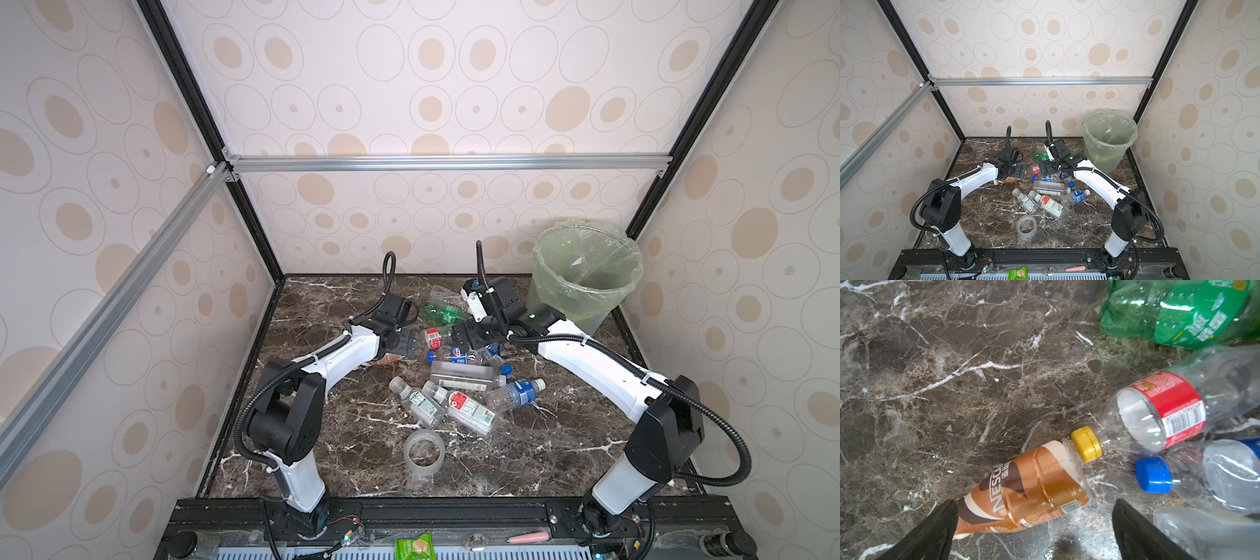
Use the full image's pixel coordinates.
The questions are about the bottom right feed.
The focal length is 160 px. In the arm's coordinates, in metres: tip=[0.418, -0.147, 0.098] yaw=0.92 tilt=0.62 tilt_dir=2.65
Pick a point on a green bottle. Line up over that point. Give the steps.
Green bottle: pixel (1180, 312)
Spot straight below the gripper: (1037, 494)
Gap right in the image ~ 0.125 m
Gap up in the image ~ 0.142 m
Image right, in the arm's axes = (cos(yaw), sin(yaw)) = (cos(0.92), sin(0.92)) = (0.606, 0.796)
Image up, in the arm's axes = (-sin(yaw), cos(yaw)) = (-0.796, 0.606)
Move = gap right * image right + gap up * image up = 0.125 * (0.606, 0.796) + 0.142 * (-0.796, 0.606) = (-0.037, 0.186) m
New position = tip + move = (0.418, -0.147) + (-0.037, 0.186) = (0.381, 0.039) m
Length of the move = sqrt((-0.037)**2 + 0.186**2) = 0.190 m
Lined up to begin with (within 0.02 m)? 0.190 >= 0.02, so no
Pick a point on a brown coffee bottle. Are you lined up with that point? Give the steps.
Brown coffee bottle: pixel (1022, 488)
Spot straight below the gripper: (1037, 494)
Gap right in the image ~ -0.012 m
Gap up in the image ~ 0.003 m
Image right, in the arm's axes = (cos(yaw), sin(yaw)) = (cos(0.92), sin(0.92)) = (0.606, 0.796)
Image up, in the arm's axes = (-sin(yaw), cos(yaw)) = (-0.796, 0.606)
Move = gap right * image right + gap up * image up = -0.012 * (0.606, 0.796) + 0.003 * (-0.796, 0.606) = (-0.010, -0.008) m
New position = tip + move = (0.418, -0.147) + (-0.010, -0.008) = (0.408, -0.155) m
Length of the move = sqrt((-0.010)**2 + (-0.008)**2) = 0.013 m
Lined up (within 0.02 m)? 0.013 < 0.02, so yes
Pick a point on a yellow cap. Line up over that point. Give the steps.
Yellow cap: pixel (1087, 444)
Spot straight below the gripper: (1037, 494)
Gap right in the image ~ 0.043 m
Gap up in the image ~ 0.036 m
Image right, in the arm's axes = (cos(yaw), sin(yaw)) = (cos(0.92), sin(0.92)) = (0.606, 0.796)
Image up, in the arm's axes = (-sin(yaw), cos(yaw)) = (-0.796, 0.606)
Move = gap right * image right + gap up * image up = 0.043 * (0.606, 0.796) + 0.036 * (-0.796, 0.606) = (-0.003, 0.056) m
New position = tip + move = (0.418, -0.147) + (-0.003, 0.056) = (0.415, -0.091) m
Length of the move = sqrt((-0.003)**2 + 0.056**2) = 0.056 m
Lined up to begin with (within 0.02 m)? 0.056 >= 0.02, so no
